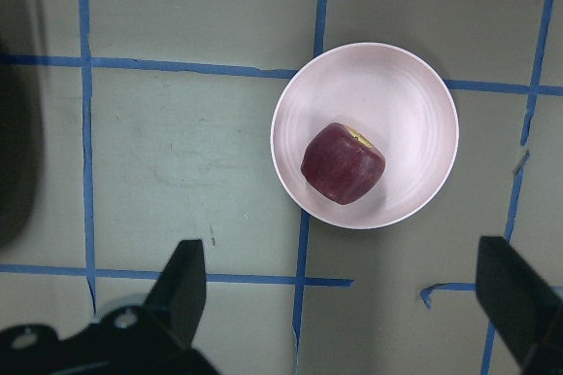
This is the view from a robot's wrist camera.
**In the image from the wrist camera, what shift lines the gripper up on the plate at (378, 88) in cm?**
5.7 centimetres to the right and 2.5 centimetres up

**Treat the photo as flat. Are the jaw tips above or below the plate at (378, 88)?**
below

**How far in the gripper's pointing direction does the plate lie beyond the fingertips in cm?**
33.8 centimetres

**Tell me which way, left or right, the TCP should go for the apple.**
right

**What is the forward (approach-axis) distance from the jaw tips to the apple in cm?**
25.9 centimetres

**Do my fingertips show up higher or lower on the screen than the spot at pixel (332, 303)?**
higher

